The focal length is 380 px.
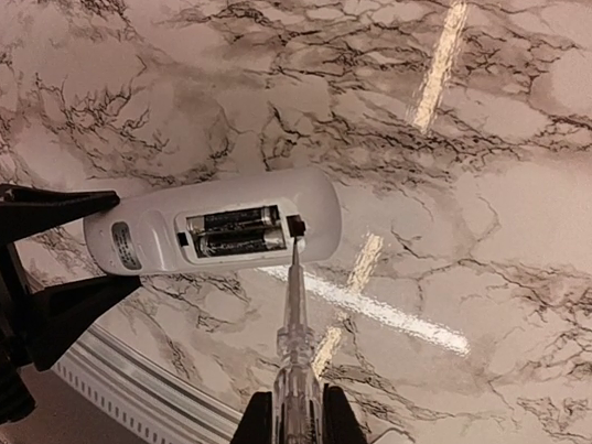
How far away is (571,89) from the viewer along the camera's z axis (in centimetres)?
18.5

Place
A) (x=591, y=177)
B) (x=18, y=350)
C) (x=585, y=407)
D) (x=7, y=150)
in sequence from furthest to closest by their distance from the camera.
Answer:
(x=7, y=150) > (x=585, y=407) > (x=591, y=177) > (x=18, y=350)

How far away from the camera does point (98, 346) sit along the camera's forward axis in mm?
350

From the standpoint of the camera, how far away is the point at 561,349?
0.712 feet

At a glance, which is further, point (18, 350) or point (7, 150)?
point (7, 150)

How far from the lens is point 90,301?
0.18 metres

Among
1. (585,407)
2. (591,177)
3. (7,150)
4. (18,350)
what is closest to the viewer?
(18,350)

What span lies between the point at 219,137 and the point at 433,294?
183 millimetres

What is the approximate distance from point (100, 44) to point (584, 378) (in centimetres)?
48.1

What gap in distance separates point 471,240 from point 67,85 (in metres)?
0.36

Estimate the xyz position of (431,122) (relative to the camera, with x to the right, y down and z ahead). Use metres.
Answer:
(0.083, -0.060, 0.218)

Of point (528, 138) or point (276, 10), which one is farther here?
point (276, 10)

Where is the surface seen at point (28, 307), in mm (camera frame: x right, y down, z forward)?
(-153, 51, 178)

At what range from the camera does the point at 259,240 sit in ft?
0.56

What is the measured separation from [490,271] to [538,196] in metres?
0.06

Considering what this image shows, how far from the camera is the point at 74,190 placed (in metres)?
0.32

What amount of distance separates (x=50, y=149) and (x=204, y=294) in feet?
0.71

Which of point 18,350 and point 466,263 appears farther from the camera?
point 466,263

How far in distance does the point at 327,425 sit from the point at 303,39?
0.23m

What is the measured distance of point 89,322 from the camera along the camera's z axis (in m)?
0.18

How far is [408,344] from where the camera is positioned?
0.822ft

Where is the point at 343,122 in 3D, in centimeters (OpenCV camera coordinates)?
(3.0, -6.3, 23.4)

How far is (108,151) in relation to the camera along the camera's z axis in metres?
0.29
